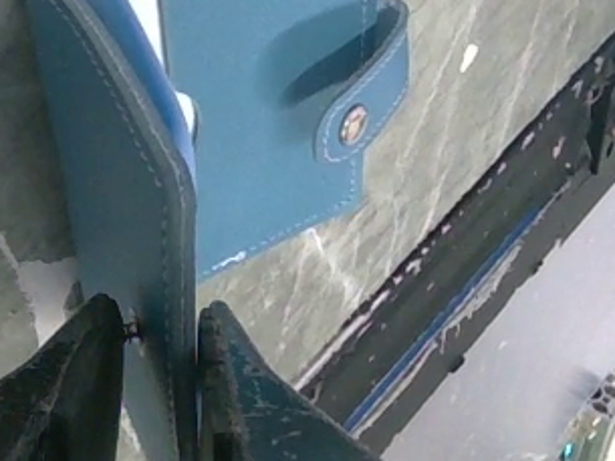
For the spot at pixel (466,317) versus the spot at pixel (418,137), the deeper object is the spot at pixel (466,317).
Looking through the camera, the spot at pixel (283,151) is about 22.7 cm away.
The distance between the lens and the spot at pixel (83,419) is 9.7 cm.
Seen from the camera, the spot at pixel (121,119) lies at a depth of 13.0 cm.
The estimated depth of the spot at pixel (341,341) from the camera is 34.2 cm.
